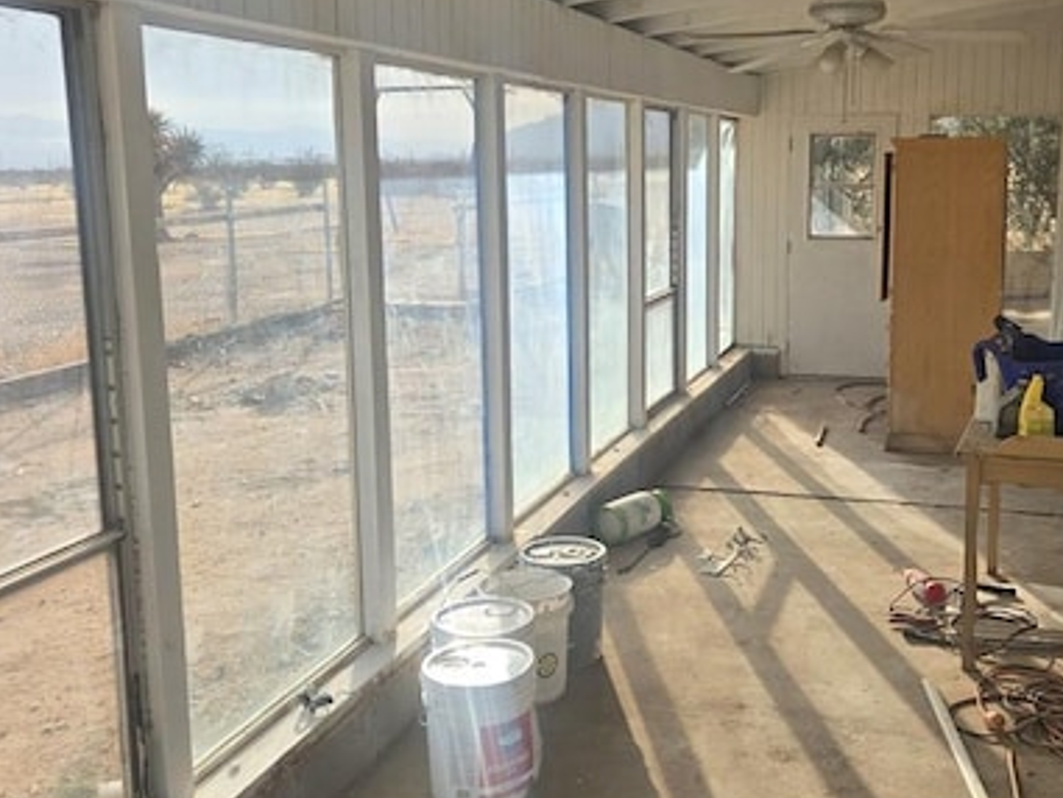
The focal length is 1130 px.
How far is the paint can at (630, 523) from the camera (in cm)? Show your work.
Endpoints: (594, 525), (674, 512)
Physical size ≈ 37.8 cm
Size in the image = sqrt((674 - 594)^2 + (525 - 512)^2) = 81 px
Depth = focal length * physical size / size in the image = 1130 * 37.8 / 81 = 527.3 cm
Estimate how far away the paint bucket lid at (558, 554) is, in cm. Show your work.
Endpoints: (520, 552), (607, 552)
Physical size ≈ 31.1 cm
Size in the image = 607 - 520 = 87 px
Depth = focal length * physical size / size in the image = 1130 * 31.1 / 87 = 403.9 cm
